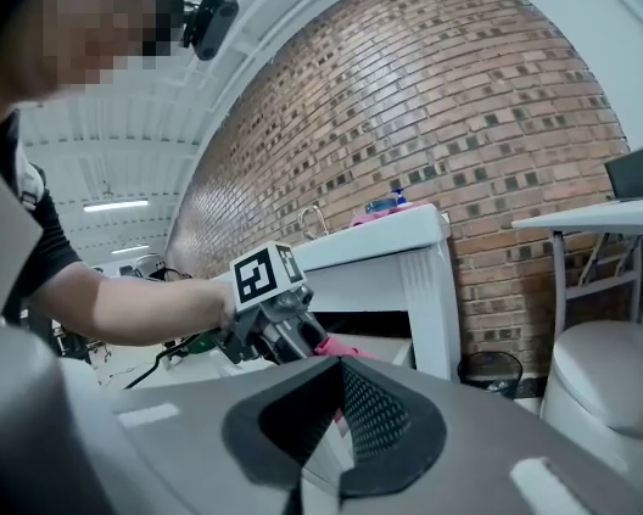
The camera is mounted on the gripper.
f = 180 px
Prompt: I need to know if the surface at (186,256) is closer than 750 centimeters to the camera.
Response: yes

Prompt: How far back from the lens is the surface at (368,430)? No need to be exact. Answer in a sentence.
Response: The camera is 7 centimeters from the surface at (368,430).

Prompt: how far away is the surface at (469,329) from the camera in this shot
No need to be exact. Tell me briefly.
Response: Looks like 55 centimeters.

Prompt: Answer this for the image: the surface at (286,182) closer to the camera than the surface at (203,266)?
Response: yes

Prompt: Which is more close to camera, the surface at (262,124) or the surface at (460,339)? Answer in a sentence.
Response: The surface at (460,339) is closer to the camera.

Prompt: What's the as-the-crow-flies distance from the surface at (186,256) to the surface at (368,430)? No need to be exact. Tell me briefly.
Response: Best guess: 422 centimeters.

